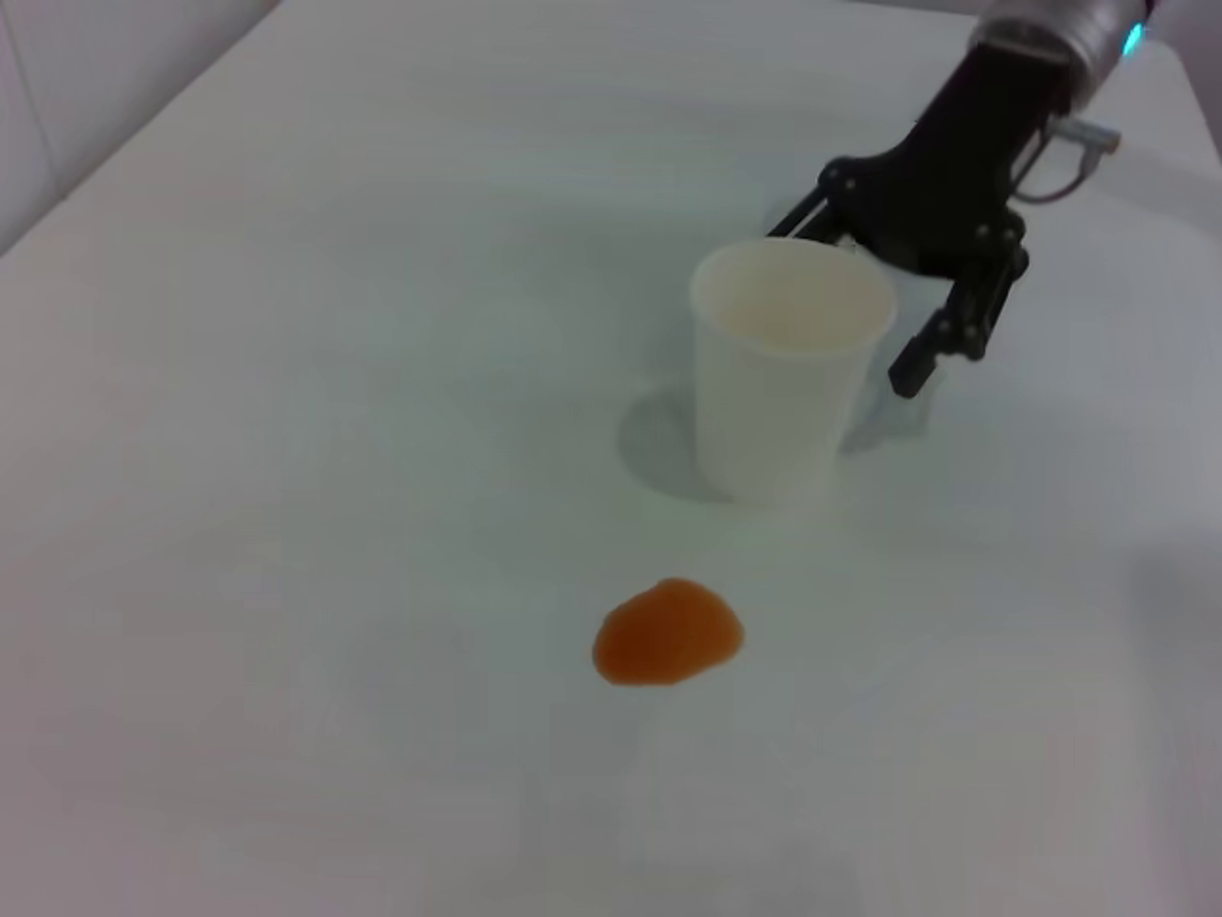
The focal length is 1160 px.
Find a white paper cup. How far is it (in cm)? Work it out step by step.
Position in the image: (795, 314)
Endpoints: (794, 241), (794, 497)
Size in pixels = 497 − 241 = 256 px
Physical size ≈ 9.8 cm
Depth = focal length × physical size ÷ size in pixels = 1160 × 9.8 ÷ 256 = 44.4 cm
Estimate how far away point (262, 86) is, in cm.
69.3
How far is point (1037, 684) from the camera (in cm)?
39.4
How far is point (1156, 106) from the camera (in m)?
0.74
